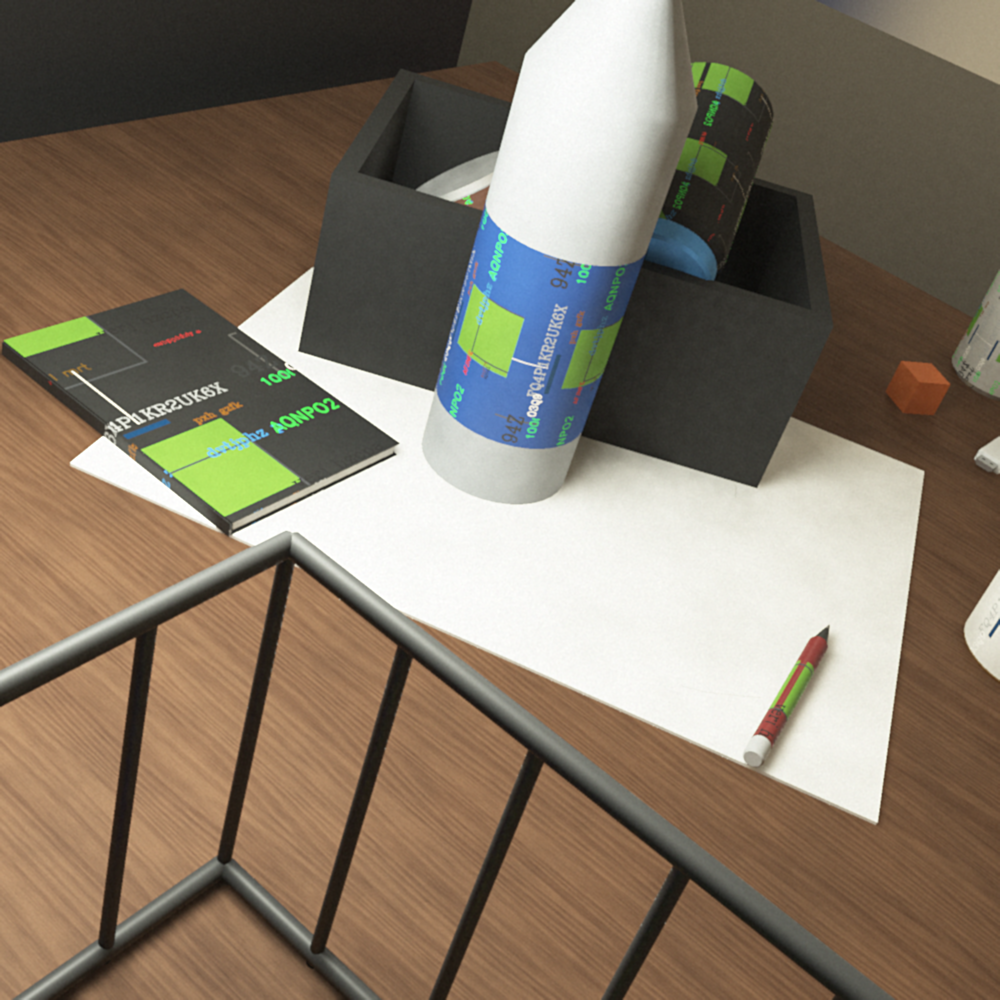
Tell me the depth offset from the book seen at (202, 407) to the cube seen at (917, 388). Answer in a sentence.
From the camera, the cube seen at (917, 388) is more distant than the book seen at (202, 407) by 8.7 in.

Is pixel (299, 52) further back in the scene than the pen seen at (786, 700)? Answer yes or no.
yes

How far back from the lens is pixel (101, 321)? Answer in a sentence.
Pixel (101, 321) appears at a camera distance of 30.1 in.

In three-dimensional space, how far apart are the book seen at (202, 407) and the pen seen at (786, 700)? Answer in a sentence.
A straight line from the book seen at (202, 407) to the pen seen at (786, 700) would be 13.8 in long.

From this vantage point, how far off is pixel (565, 613)? Answer in a sentence.
The distance from the camera to pixel (565, 613) comes out to 26.7 in.

